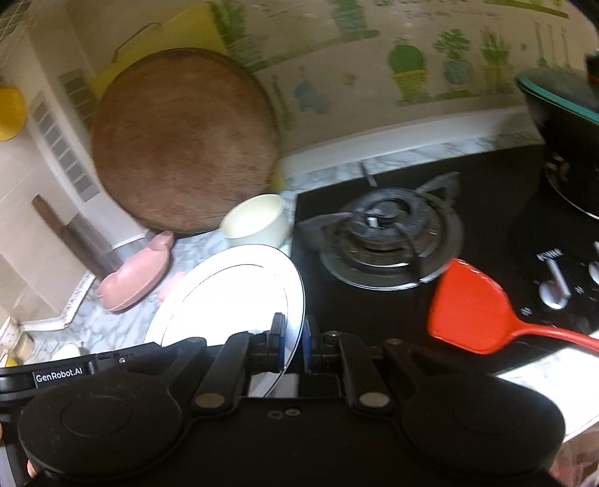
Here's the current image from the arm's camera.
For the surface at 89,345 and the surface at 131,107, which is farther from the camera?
The surface at 89,345 is further away.
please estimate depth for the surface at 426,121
It's about 19.3 inches away.
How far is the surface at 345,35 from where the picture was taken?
Estimated at 15.6 inches.
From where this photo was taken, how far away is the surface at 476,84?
Roughly 16.2 inches.
